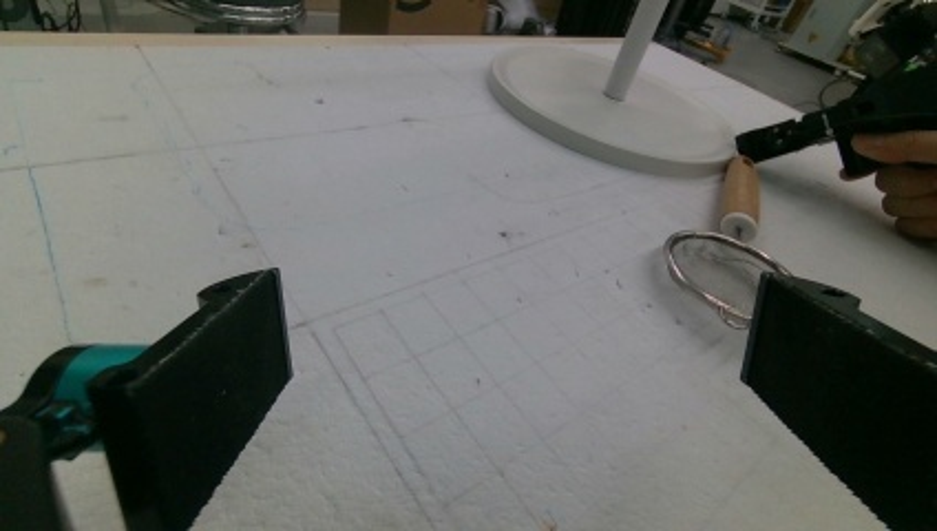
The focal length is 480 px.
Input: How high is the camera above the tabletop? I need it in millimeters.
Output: Roughly 138 millimetres
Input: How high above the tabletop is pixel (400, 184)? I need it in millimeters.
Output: Roughly 0 millimetres
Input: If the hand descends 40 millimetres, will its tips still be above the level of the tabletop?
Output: Yes
